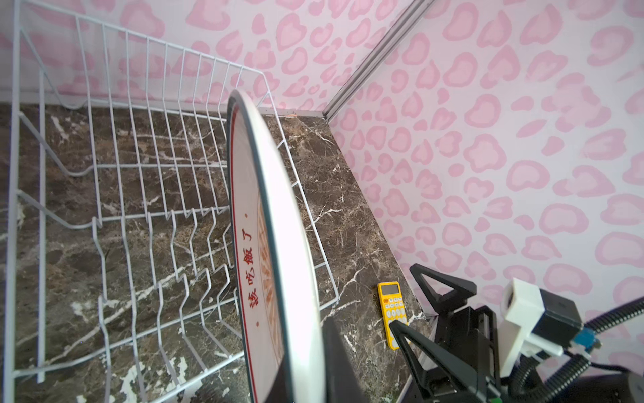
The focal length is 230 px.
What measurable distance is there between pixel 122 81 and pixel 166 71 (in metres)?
0.073

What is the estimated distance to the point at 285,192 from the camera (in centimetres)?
7.1

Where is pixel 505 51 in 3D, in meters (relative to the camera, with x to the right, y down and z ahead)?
(0.426, -0.309, 0.499)

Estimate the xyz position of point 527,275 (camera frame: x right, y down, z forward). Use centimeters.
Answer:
(52.7, 17.1, 55.4)

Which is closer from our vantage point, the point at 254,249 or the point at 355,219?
the point at 254,249

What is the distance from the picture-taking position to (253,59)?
49.1cm

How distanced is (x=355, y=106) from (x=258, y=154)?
0.765 m

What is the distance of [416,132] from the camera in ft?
2.151

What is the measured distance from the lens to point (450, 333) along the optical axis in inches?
11.40

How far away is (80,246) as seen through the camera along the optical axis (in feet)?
0.968

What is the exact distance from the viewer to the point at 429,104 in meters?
0.619

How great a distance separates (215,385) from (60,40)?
1.640 feet

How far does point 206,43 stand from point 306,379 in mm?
513

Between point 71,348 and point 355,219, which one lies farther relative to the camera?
point 355,219

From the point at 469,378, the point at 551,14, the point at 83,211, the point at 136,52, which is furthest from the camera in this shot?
the point at 551,14

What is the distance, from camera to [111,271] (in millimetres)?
303

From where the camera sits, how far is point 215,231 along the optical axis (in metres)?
0.403

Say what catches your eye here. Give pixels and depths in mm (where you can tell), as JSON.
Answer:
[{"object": "round white plate", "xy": [275, 223], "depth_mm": 65}, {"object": "yellow calculator", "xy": [392, 313]}]
